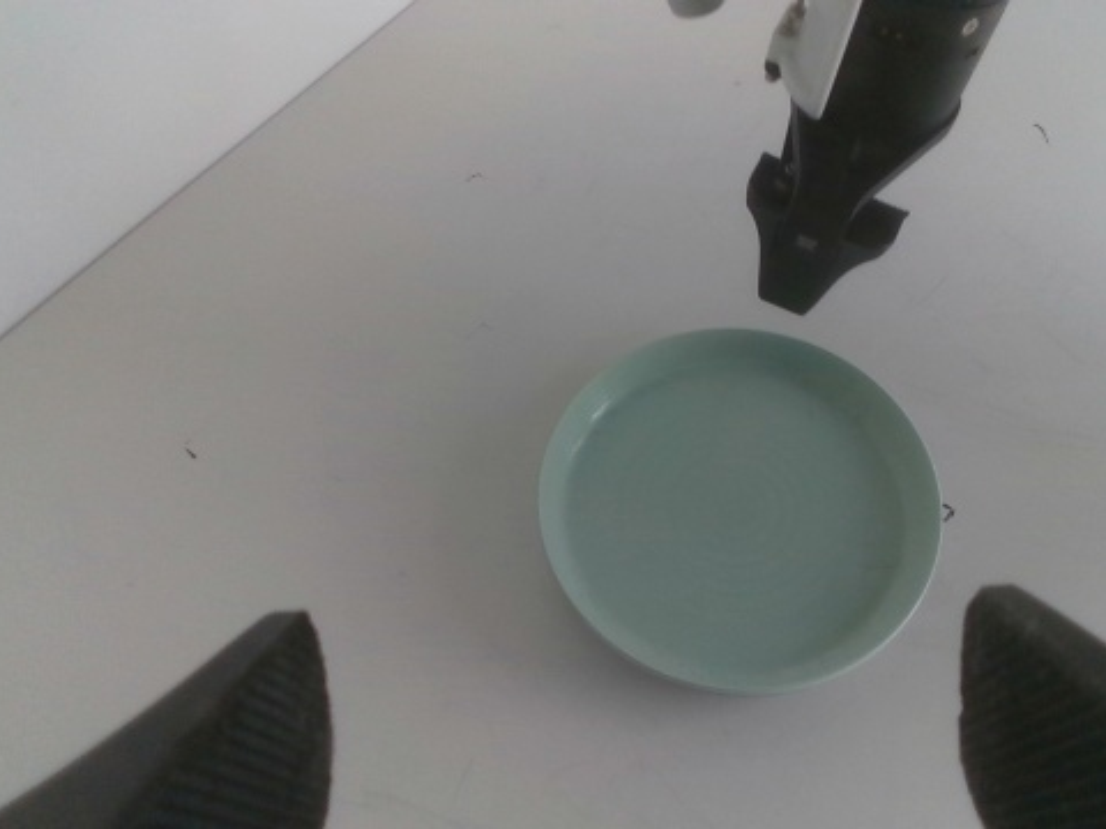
| the bowl width across | 7 in |
| the bowl depth | 20 in |
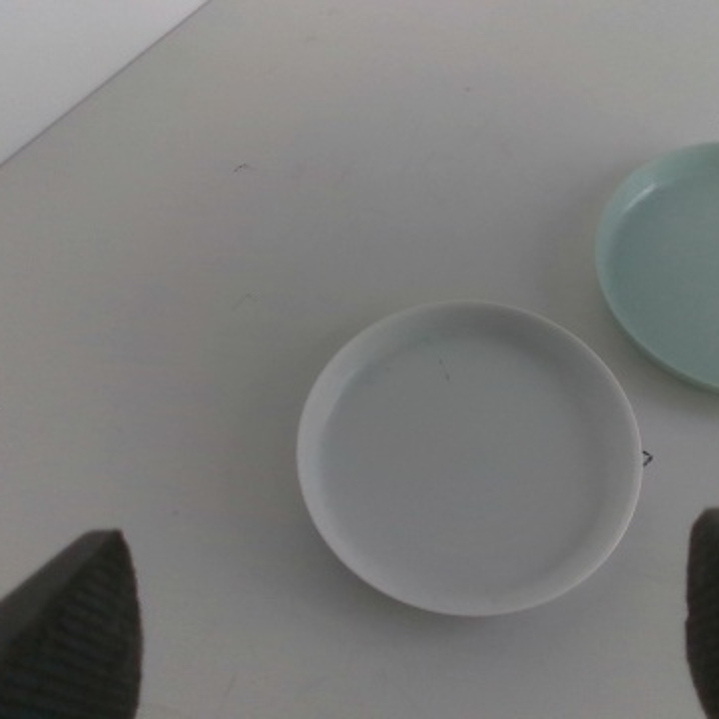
| the white bowl width across | 7 in |
| the white bowl depth | 20 in |
